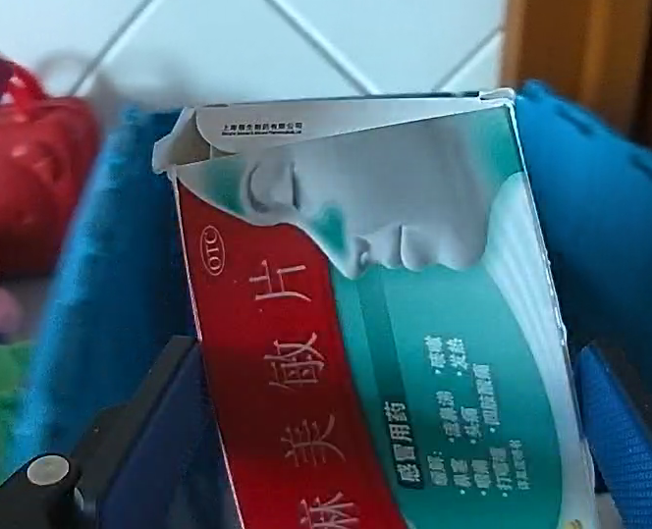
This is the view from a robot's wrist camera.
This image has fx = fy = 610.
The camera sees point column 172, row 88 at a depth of 0.841 m.
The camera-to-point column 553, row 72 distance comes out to 0.813 m.
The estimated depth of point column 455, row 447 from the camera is 0.108 m.
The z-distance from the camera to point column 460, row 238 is 0.113 m.
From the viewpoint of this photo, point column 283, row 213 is 0.116 m away.
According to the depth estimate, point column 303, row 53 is 0.849 m from the camera.
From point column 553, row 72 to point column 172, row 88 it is 0.564 m.
